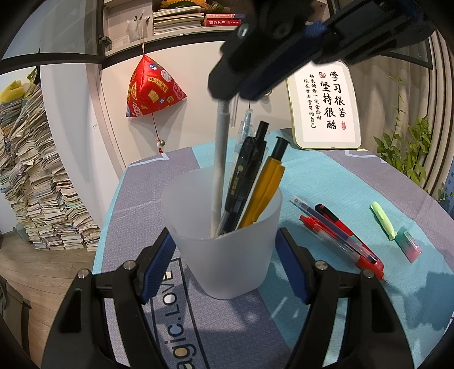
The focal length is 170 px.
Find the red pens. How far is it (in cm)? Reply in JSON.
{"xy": [323, 228], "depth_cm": 17.5}
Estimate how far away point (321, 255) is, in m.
0.152
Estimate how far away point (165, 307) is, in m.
0.123
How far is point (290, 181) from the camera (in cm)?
26.4
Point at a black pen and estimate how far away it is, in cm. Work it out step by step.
Position in the image: (247, 170)
Opposite edges: (232, 175), (254, 182)
Size in pixels = sqrt((254 - 232)^2 + (182 - 175)^2) = 23 px
True size ≈ 1.2 cm
Depth = focal length * true size / size in pixels = 170 * 1.2 / 23 = 8.9 cm
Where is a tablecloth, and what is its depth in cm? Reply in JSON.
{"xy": [326, 182], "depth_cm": 25.3}
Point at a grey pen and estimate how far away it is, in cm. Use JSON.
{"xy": [220, 159], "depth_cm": 9.2}
